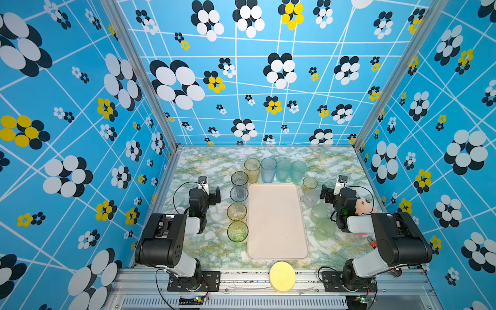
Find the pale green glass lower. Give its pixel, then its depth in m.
(324, 228), 0.888 m
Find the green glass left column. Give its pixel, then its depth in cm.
(238, 232), 84.4 cm
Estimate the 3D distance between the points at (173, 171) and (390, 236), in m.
1.040
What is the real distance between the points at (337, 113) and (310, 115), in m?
0.150
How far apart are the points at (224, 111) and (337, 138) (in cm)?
73.4
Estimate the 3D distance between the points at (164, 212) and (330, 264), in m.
0.802
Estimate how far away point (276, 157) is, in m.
1.168
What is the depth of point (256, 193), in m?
1.007
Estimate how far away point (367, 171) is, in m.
1.154
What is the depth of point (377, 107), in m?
1.017
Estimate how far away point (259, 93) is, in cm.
99.8
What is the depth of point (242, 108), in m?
1.066
